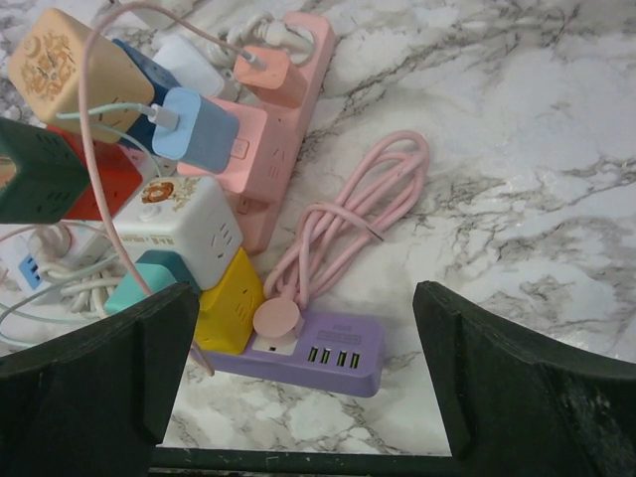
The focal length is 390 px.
Prompt: If objects are stored in an array ordered by image column, with index 0 at the left, which gets index 0: the yellow cube socket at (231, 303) or the purple power strip?
A. the yellow cube socket
B. the purple power strip
Response: A

Prompt: Would sliding the teal USB block at (162, 268) leftward in the image start closing the horizontal gap to the purple power strip?
A. yes
B. no
Response: B

Prompt: A horizontal line sweeps up the photo from the bottom edge. Which of the white plastic cube adapter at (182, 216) or the yellow cube socket does it touch first?
A. the yellow cube socket
B. the white plastic cube adapter
Response: A

Prompt: Someone directly in front of the camera, looking back at it, wants to face the teal USB block at (162, 268). Should they turn right or left?
A. left
B. right
Response: B

Prompt: When listing objects in order starting from the image's right edge, does the white plastic cube adapter come before or after the gripper?
A. before
B. after
Response: B

Prompt: Would a sideways shift to the camera's right take the gripper away from or toward the yellow cube socket?
A. away from
B. toward
Response: A

